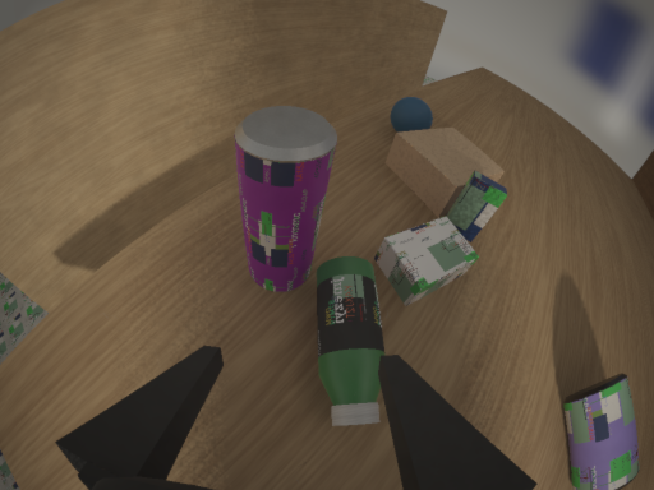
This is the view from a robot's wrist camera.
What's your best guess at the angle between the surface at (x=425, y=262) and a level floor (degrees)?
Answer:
About 0°.
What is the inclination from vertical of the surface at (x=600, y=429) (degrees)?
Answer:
About 29°.
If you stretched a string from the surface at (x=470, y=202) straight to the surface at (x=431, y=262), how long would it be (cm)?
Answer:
About 9 cm.
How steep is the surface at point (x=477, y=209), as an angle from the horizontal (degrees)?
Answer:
About 90°.
